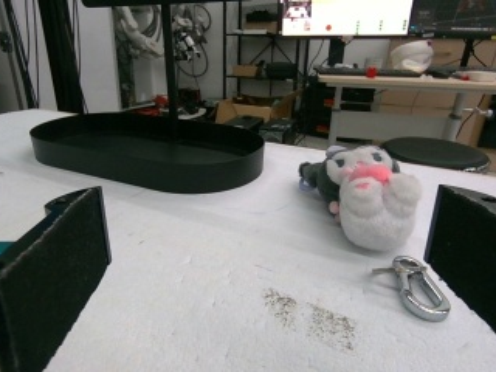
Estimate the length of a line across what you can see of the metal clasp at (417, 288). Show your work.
Real size ≈ 4.2 cm
Endpoints: (393, 262), (444, 318)
Apparent size = √((444 − 393)² + (318 − 262)²) = 76 px
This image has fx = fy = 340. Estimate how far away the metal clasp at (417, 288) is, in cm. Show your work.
Depth = focal length × real size / apparent size = 340 × 4.2 / 76 = 18.8 cm
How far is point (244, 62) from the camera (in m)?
3.491
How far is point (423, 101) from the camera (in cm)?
202.8
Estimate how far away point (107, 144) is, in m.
0.451
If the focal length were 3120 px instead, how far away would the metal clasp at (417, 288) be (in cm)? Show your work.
Depth = focal length × real size / apparent size = 3120 × 4.2 / 76 = 172.4 cm
